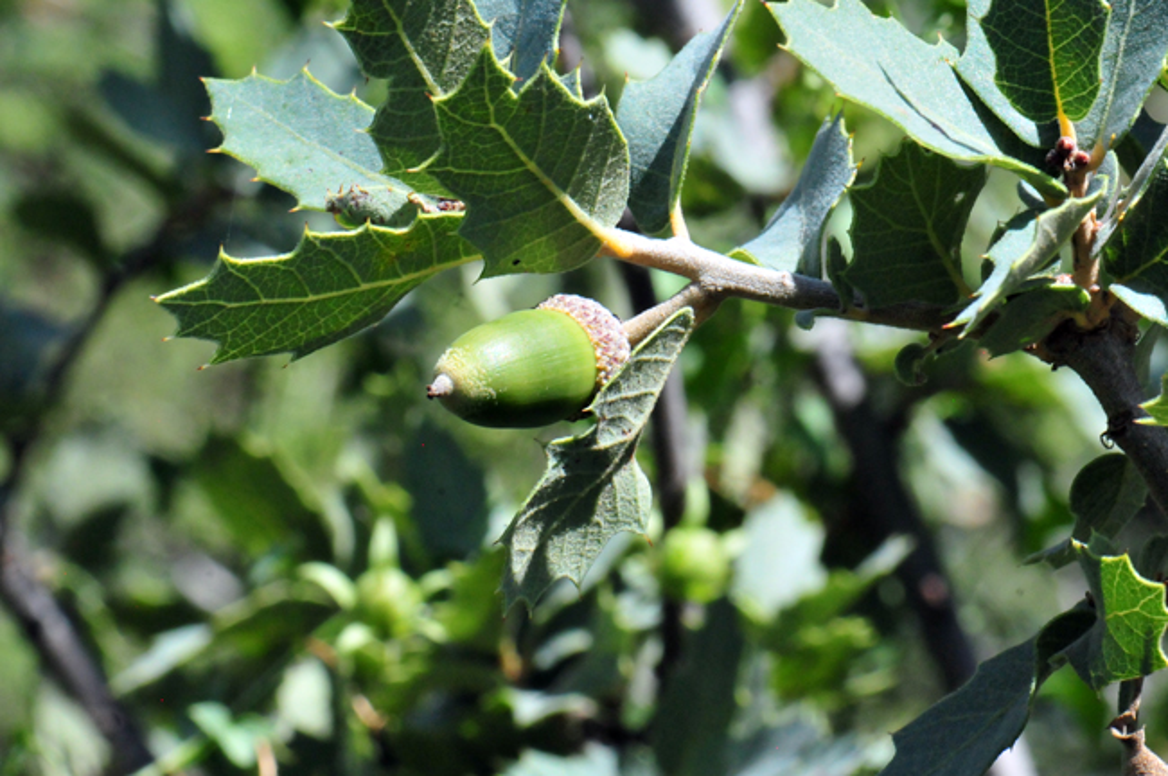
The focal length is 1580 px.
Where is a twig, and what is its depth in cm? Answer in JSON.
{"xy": [757, 282], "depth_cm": 16.0}
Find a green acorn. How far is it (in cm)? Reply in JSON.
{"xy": [530, 365], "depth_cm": 15.3}
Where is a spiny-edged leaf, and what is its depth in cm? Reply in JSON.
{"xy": [313, 286], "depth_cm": 15.5}
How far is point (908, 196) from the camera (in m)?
0.162
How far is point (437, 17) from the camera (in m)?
0.152
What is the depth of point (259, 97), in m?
0.167
